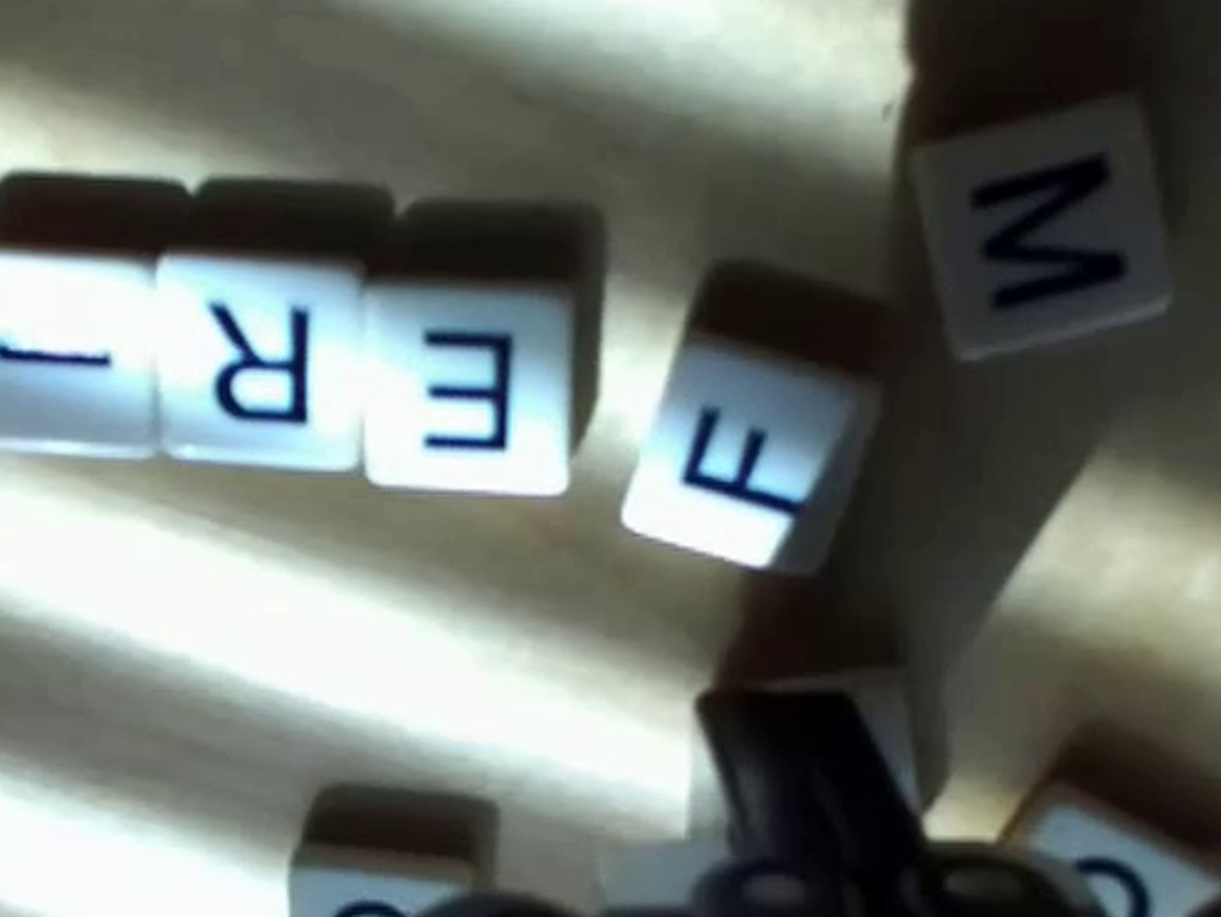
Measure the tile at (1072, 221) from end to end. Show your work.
Physical size ≈ 1.9 cm
Opposite edges: (929, 254), (1161, 202)
Size in the image = √((1161 - 929)² + (254 - 202)²) = 238 px
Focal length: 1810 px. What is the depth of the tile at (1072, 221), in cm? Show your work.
Depth = focal length · physical size / size in the image = 1810 · 1.9 / 238 = 14.4 cm
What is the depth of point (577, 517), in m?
0.168
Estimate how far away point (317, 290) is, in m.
0.158
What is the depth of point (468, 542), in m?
0.171
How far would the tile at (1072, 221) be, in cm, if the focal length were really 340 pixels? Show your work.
Depth = focal length · physical size / size in the image = 340 · 1.9 / 238 = 2.7 cm
